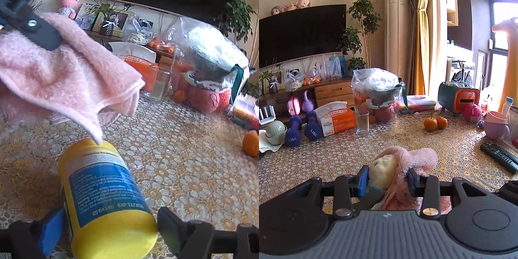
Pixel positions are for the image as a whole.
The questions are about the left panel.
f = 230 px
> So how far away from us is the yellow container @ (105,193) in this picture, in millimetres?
Approximately 126 millimetres.
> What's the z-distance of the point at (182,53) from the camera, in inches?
21.6 inches.
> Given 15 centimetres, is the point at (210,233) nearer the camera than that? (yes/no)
yes
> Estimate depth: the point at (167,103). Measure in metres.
0.555 metres from the camera.
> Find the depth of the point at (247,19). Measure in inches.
The camera is 56.9 inches from the point at (247,19).
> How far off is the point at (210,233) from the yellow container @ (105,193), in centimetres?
6.5 centimetres or so.
